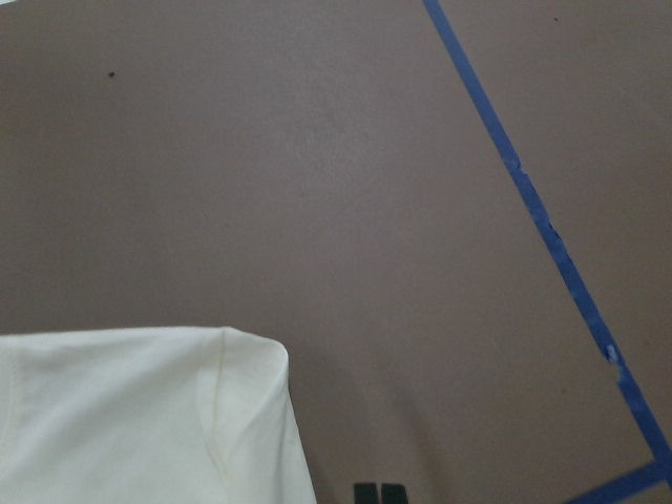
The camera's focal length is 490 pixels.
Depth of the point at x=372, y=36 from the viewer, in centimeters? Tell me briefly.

The camera is separated from the point at x=372, y=36 by 31.8 cm.

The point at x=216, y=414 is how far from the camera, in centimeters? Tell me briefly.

The camera is separated from the point at x=216, y=414 by 24.6 cm.

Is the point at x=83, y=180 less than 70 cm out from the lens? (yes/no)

Yes.

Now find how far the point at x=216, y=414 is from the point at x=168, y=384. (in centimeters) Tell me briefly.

The real-world distance between the point at x=168, y=384 and the point at x=216, y=414 is approximately 3.0 cm.

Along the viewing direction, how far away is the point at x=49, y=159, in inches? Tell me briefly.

The camera is separated from the point at x=49, y=159 by 11.3 in.

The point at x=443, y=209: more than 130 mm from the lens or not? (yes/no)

Yes.

